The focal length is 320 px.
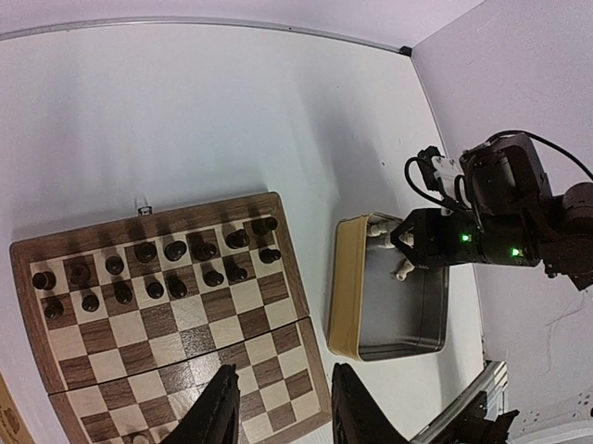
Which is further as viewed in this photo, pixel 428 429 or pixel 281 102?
pixel 428 429

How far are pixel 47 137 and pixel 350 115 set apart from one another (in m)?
0.412

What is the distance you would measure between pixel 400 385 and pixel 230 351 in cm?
29.6

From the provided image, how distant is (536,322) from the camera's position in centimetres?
47.9

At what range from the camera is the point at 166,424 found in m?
0.247

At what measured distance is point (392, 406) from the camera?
16.12 inches

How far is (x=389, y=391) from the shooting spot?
411mm

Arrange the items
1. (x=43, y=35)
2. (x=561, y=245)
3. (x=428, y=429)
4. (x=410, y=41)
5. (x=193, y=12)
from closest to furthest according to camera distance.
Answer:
(x=561, y=245), (x=43, y=35), (x=193, y=12), (x=428, y=429), (x=410, y=41)

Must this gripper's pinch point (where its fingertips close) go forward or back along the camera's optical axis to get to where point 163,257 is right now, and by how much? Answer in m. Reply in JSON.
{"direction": "forward", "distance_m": 0.188}

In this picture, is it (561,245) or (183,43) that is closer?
(561,245)

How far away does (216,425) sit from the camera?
0.062 metres

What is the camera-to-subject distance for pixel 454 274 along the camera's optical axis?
527 mm

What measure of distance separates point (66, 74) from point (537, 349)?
0.913 metres

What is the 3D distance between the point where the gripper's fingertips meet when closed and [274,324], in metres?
0.236

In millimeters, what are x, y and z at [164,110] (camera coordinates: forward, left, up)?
(329, 141, 121)

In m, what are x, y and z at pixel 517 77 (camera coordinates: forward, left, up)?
(0.437, -0.424, 0.258)

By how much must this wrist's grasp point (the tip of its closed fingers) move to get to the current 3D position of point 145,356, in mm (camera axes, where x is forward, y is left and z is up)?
(161, 132, -77)

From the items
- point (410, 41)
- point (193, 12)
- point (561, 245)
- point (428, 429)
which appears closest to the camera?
point (561, 245)

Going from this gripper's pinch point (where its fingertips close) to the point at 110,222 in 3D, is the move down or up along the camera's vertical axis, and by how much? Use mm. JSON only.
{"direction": "up", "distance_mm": 47}

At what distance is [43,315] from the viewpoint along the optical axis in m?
0.215

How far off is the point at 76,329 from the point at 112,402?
7.7cm

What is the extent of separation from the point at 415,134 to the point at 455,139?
0.125 meters

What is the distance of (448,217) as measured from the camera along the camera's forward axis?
0.314 m

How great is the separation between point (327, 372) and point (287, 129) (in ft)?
1.047

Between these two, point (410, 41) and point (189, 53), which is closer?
point (189, 53)

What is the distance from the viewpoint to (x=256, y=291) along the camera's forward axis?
31.8 cm

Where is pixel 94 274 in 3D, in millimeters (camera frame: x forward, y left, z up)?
(247, 176, -52)
